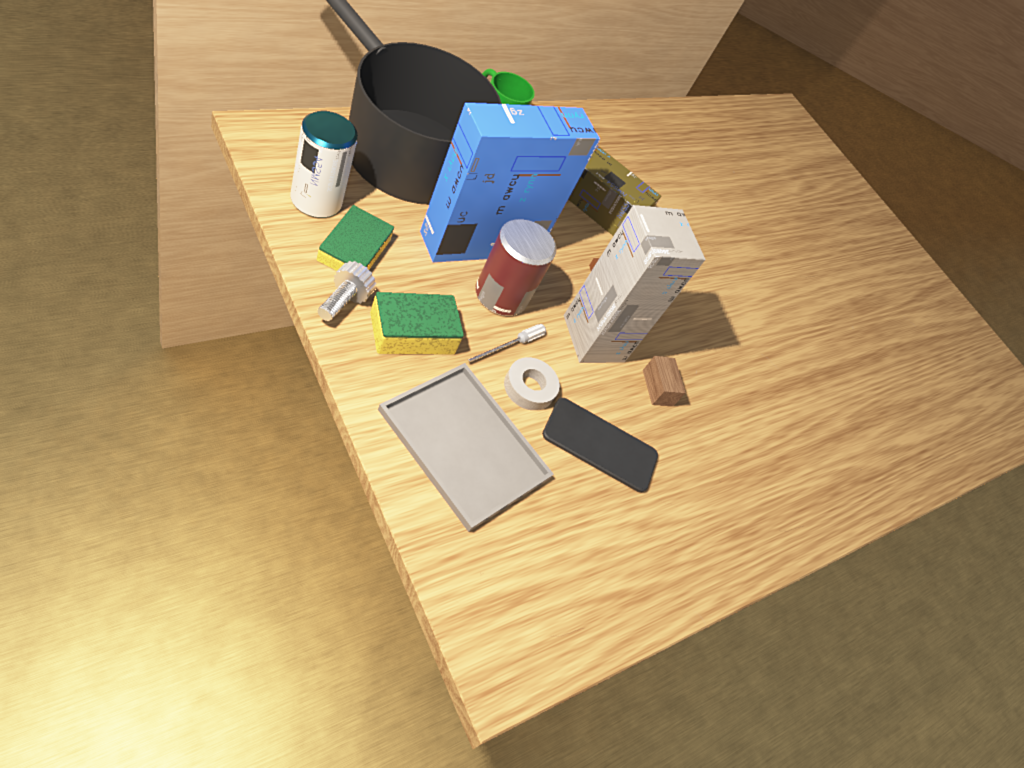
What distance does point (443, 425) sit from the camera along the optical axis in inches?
35.35

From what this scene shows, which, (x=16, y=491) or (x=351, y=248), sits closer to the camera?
(x=351, y=248)

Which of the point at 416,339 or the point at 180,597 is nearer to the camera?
the point at 416,339

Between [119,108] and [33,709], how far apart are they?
5.216 feet

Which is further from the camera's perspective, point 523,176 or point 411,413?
point 523,176

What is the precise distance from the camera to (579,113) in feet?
3.15

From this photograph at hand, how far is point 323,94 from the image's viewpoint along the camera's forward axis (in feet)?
4.67

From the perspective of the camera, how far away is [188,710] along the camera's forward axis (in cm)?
144.2

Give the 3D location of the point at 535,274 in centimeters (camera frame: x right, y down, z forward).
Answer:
(2.9, -13.5, 96.3)

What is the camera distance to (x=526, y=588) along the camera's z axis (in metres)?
0.82

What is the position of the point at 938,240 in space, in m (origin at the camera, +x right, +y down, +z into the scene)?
(1.818, -0.612, 3.340)

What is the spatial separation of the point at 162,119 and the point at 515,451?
0.89m

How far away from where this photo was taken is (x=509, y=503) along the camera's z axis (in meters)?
0.86

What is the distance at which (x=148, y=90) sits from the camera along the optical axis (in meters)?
2.26

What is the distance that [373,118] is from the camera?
3.288 ft

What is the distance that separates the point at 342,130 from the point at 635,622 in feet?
2.16

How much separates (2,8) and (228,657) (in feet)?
6.51

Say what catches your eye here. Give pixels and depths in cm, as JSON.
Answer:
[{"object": "box", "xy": [632, 284], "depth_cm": 90.7}, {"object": "bolt", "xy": [348, 289], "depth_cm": 92.1}]
